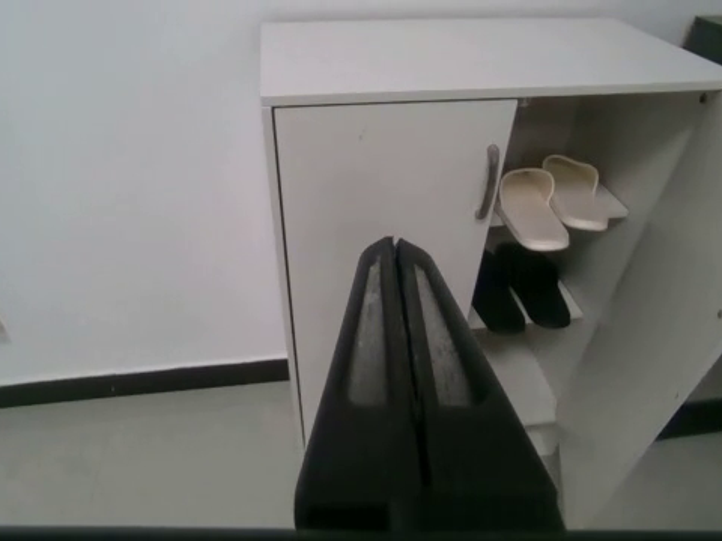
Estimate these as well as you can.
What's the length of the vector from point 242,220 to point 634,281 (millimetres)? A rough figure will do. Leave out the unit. 590
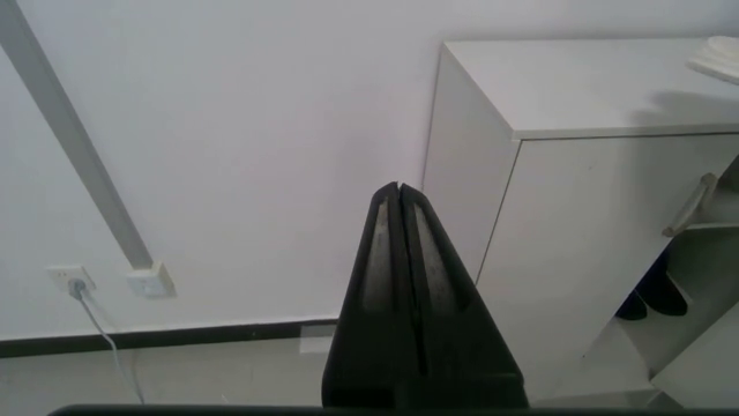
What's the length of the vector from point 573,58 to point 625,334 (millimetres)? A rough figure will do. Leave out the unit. 683
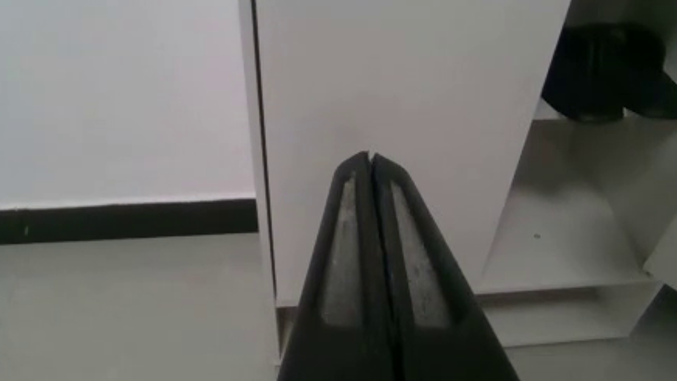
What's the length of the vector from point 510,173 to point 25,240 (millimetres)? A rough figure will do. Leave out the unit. 715
